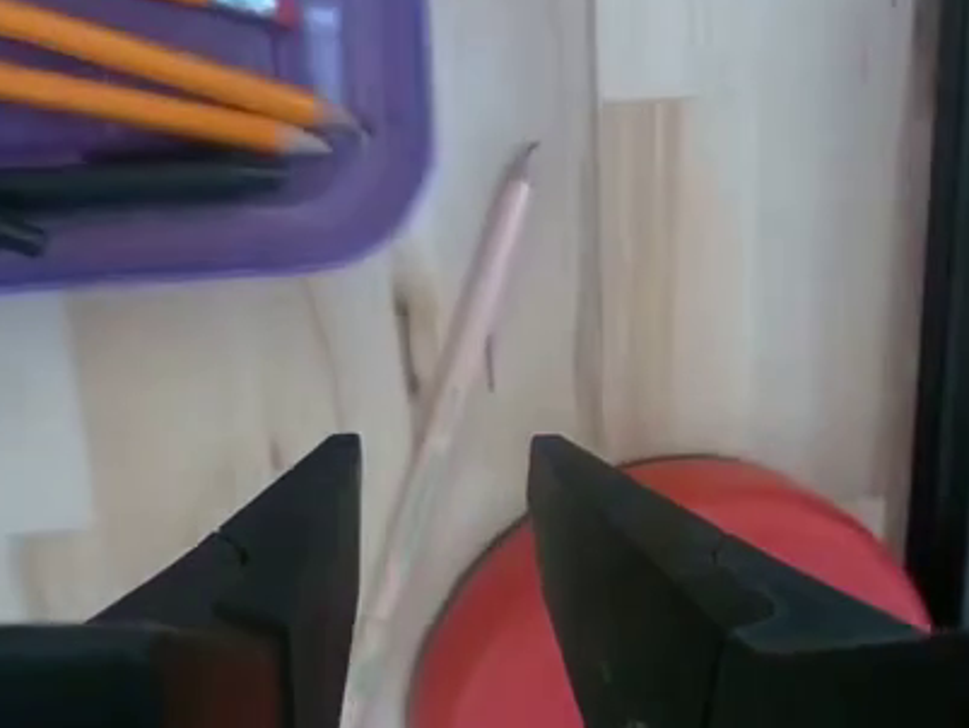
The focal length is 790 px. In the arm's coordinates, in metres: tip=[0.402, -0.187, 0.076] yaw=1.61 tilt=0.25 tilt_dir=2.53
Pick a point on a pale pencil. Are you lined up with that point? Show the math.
Pale pencil: pixel (471, 314)
Spot straight below the gripper: (366, 353)
Error right in the picture ~ 0.026 m
Error up in the picture ~ 0.009 m
Picture right, in the arm's axes = (cos(yaw), sin(yaw)) = (cos(1.61), sin(1.61)) = (-0.039, 0.999)
Picture up, in the arm's axes = (-sin(yaw), cos(yaw)) = (-0.999, -0.039)
Move = error right * picture right + error up * picture up = 0.026 * (-0.039, 0.999) + 0.009 * (-0.999, -0.039) = (-0.010, 0.026) m
Target = tip + move = (0.402, -0.187) + (-0.010, 0.026) = (0.392, -0.161) m
Length of the move = sqrt((-0.010)**2 + 0.026**2) = 0.028 m
Lined up (within 0.02 m)? 0.028 >= 0.02, so no
